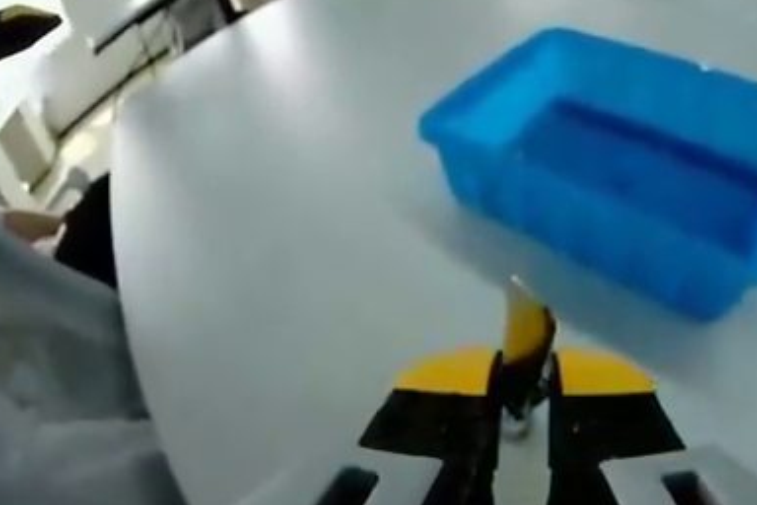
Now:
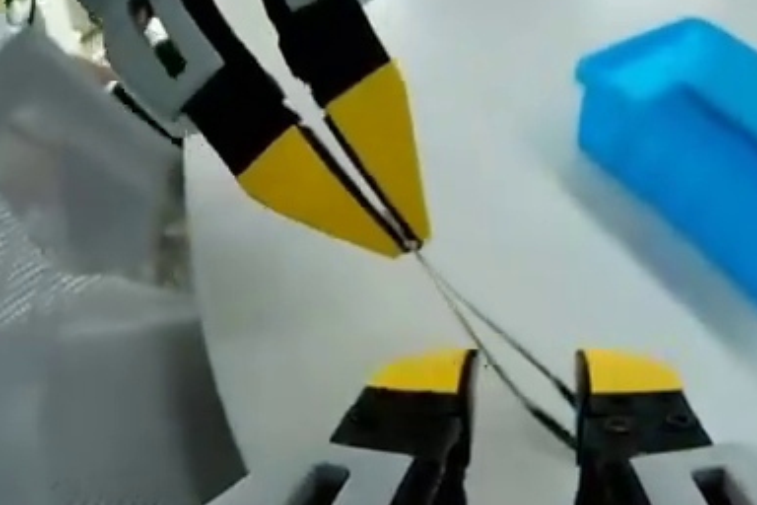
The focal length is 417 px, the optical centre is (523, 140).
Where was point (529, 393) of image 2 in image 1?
hidden
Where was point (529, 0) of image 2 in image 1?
[400, 58]
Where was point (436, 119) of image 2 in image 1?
[320, 208]
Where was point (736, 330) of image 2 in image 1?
[659, 349]
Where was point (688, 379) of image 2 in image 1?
hidden
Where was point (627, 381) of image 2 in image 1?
on the gripper
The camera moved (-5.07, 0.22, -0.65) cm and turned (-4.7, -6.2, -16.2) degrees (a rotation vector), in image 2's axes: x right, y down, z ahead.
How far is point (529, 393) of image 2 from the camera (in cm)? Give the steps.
Match in image 1: hidden, so can't triangulate
Depth by eye ≈ 14.6 cm
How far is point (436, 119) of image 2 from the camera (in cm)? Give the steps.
Match in image 1: (320, 208)
Lens distortion: too large to triangulate
Depth by eye ≈ 25.8 cm
